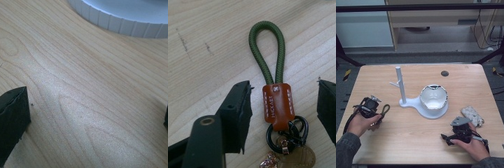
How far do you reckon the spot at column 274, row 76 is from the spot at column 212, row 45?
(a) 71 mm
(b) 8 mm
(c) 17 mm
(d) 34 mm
(a)
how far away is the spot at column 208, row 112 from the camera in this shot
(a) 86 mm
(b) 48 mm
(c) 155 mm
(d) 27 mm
(c)
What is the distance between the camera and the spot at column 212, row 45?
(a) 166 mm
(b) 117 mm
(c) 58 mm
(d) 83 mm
(a)
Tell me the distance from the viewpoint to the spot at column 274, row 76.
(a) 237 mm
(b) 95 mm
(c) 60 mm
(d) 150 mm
(d)
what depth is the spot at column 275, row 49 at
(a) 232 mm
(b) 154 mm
(b)
